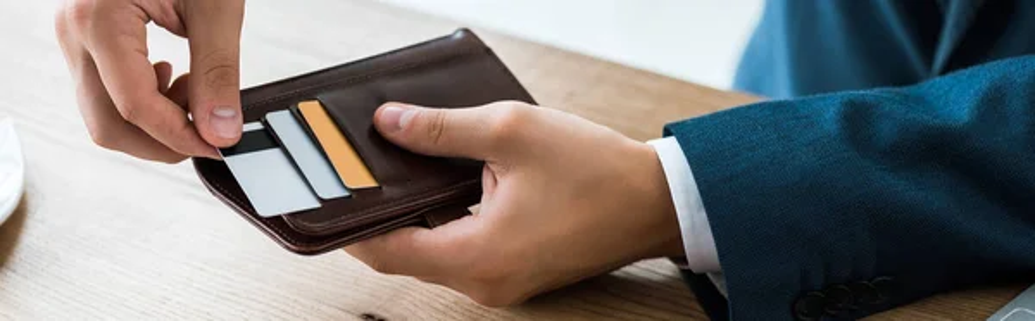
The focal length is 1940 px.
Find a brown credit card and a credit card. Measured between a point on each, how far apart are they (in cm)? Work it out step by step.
Brown credit card: at (337, 147), depth: about 129.3 cm
Credit card: at (268, 175), depth: about 126.2 cm
Gap in the image plane: about 4.6 cm
Depth gap = 129.3 - 126.2 = 3.1 cm
Distance = sqrt(gap in the image plane^2 + depth gap^2) = sqrt(4.6^2 + 3.1^2) = 5.5 cm
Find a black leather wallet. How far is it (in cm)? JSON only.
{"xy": [387, 161], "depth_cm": 129.1}
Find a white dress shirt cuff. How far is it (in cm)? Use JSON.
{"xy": [687, 207], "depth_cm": 132.7}
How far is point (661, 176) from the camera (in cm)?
133.3
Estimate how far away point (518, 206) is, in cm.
128.2
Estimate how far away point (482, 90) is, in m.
1.378
